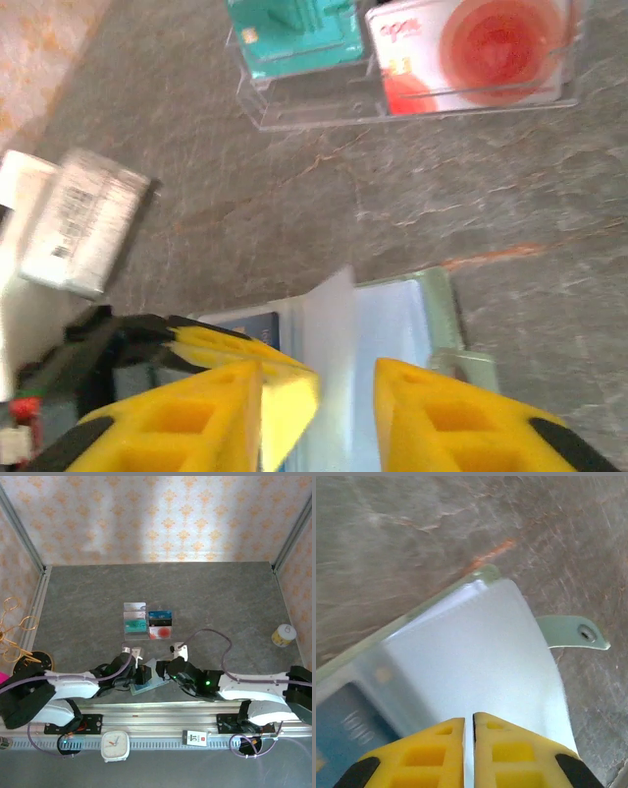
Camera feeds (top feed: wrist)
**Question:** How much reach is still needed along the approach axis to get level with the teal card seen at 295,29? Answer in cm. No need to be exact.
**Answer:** about 19 centimetres

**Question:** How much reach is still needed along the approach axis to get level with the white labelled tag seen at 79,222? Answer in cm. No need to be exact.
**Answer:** about 4 centimetres

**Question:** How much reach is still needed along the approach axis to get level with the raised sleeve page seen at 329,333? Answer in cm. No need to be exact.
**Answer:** about 8 centimetres

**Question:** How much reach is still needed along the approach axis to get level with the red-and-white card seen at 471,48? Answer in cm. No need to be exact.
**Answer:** about 13 centimetres

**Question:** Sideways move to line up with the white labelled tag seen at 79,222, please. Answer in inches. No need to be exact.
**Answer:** left by 3 inches

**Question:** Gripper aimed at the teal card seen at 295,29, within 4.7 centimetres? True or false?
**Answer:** false

